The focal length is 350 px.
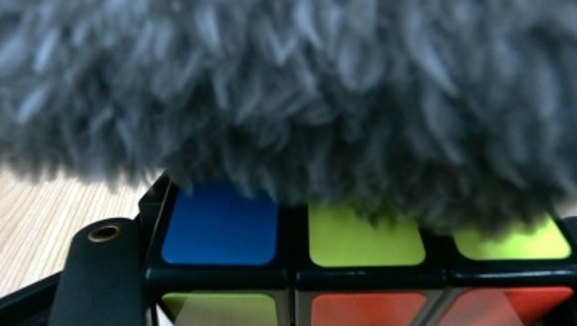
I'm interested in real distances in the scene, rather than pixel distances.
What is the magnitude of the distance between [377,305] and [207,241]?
33 mm

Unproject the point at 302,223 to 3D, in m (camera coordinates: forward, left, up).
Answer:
(0.065, -0.003, -0.011)

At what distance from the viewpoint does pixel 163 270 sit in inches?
2.38

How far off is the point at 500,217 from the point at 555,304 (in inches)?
0.76

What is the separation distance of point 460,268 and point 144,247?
6.2cm

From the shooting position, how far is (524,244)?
6.0cm

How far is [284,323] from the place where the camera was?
6.8 centimetres

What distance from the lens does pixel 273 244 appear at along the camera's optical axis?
6.2cm

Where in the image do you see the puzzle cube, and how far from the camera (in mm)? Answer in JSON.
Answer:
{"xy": [355, 278], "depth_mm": 59}

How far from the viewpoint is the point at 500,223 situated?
0.061m

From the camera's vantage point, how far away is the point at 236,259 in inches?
2.40

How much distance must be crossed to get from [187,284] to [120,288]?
13 mm

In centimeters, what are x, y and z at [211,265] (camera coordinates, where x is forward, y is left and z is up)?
(6.0, 1.3, -1.8)

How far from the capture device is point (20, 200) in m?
0.225

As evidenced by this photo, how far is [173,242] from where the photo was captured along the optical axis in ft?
0.208
